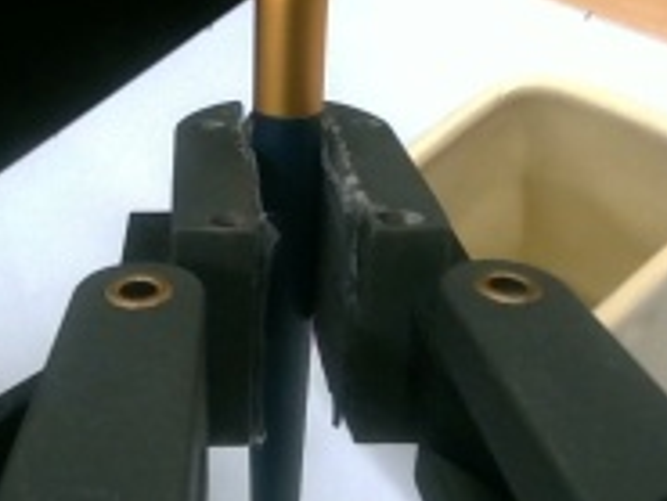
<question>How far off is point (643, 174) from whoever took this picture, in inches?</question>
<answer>9.1 in from the camera.</answer>
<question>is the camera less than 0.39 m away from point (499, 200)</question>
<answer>yes</answer>
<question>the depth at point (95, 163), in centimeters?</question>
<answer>Depth: 45.0 cm.</answer>
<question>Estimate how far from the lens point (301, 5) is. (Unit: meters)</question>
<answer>It's about 0.097 m away.</answer>
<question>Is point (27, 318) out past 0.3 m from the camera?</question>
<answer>yes</answer>
